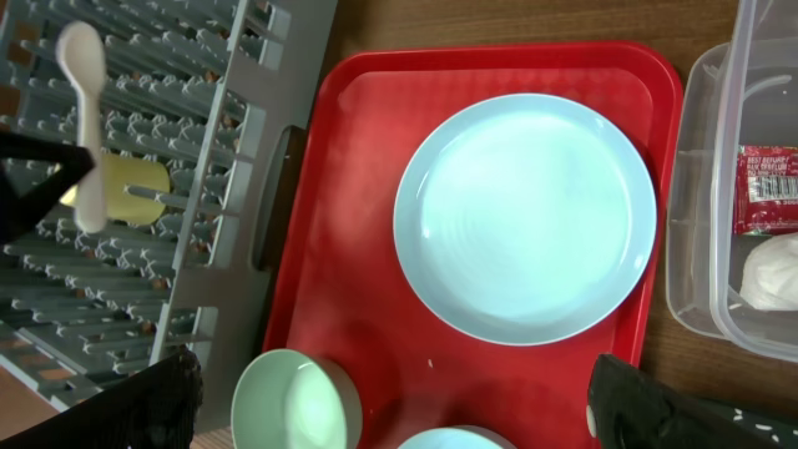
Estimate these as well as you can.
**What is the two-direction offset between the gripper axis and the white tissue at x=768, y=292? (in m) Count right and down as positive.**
(0.202, 0.053)

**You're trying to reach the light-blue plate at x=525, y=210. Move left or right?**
right

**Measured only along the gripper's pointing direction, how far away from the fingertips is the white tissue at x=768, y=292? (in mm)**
112

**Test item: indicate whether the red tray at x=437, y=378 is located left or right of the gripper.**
right

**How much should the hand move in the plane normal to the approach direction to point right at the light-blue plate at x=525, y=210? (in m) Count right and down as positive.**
(0.097, 0.047)

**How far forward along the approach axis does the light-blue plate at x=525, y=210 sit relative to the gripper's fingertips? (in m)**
0.212

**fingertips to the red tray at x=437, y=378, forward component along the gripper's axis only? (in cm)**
16.9

